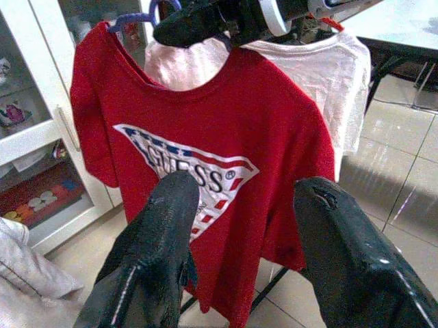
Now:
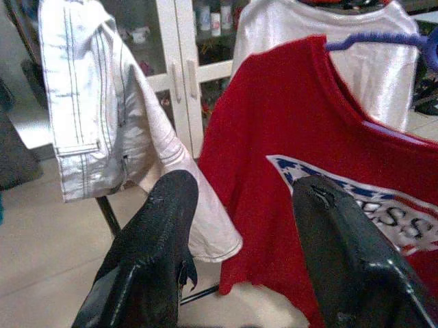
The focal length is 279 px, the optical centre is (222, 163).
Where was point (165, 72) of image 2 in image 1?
[50, 117]
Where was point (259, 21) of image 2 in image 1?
[178, 61]
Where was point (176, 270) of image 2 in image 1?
on the gripper
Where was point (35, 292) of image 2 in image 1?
out of view
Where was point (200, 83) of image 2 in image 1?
hidden
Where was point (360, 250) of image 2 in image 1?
on the gripper
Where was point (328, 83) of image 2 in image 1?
moved
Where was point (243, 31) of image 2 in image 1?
[158, 74]
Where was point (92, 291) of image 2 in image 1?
on the gripper
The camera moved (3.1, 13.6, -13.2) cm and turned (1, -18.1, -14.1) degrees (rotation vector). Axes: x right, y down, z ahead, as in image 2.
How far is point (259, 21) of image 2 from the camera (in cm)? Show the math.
In image 1: (178, 61)
Lens distortion: small
With the camera's turn undone = (178, 61) rotated by (-1, 18.1, 14.1) degrees = (292, 68)
Shift in y = 68 − 21 = 47 px
Pixels from centre = 68 − 163 = -95 px
Depth = (focal length × move down − pixels from centre × move ahead) / shift = (279 × 13.6 − (-95) × (-13.2)) / 47 = (3794.4 − 1254) / 47 = 2540.4 / 47 = 54.1 cm
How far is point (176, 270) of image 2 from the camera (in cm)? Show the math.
In image 1: it moves with the camera, so can't triangulate
Depth ≈ 7.3 cm
